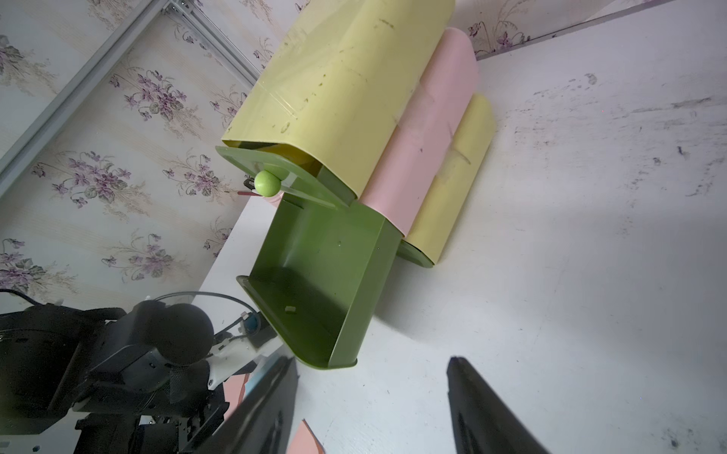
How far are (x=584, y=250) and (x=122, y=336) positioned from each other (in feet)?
1.368

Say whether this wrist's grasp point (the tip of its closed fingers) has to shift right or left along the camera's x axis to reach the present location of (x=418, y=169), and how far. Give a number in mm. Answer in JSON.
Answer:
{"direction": "right", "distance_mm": 48}

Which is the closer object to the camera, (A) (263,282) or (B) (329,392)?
(B) (329,392)

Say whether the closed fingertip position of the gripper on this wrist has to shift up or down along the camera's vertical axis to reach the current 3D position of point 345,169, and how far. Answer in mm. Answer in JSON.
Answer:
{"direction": "up", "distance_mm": 89}

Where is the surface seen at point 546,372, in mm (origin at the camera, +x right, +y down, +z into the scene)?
(153, 117, 217)

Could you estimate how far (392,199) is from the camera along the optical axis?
223 millimetres

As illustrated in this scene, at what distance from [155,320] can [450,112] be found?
1.079 feet

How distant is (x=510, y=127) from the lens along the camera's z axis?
342mm

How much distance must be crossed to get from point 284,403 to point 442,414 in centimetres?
21.7

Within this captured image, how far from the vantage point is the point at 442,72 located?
0.778 ft

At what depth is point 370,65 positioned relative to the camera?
184 millimetres

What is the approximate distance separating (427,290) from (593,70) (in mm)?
323

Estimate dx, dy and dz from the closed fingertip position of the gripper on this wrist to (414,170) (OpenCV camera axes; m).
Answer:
(0.044, -0.098, 0.138)

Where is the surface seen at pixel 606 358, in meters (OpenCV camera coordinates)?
(0.189, 0.098, 0.200)

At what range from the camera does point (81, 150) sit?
545 mm

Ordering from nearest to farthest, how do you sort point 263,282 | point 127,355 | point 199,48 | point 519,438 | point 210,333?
1. point 519,438
2. point 127,355
3. point 210,333
4. point 263,282
5. point 199,48

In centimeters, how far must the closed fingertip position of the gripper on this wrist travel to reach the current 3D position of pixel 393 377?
22.3

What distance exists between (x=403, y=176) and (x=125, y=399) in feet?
1.101

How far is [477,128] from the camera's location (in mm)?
292

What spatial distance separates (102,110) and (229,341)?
60.3cm

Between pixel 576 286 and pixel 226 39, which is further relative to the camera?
pixel 226 39

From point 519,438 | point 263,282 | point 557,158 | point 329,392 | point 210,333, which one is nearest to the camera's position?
point 519,438

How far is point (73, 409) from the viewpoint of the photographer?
0.725 feet

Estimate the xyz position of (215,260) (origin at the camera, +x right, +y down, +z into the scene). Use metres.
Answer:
(-0.408, 0.088, 0.689)

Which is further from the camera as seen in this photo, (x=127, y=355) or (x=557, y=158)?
(x=557, y=158)

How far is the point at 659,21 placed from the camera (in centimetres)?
29.2

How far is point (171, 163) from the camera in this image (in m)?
0.658
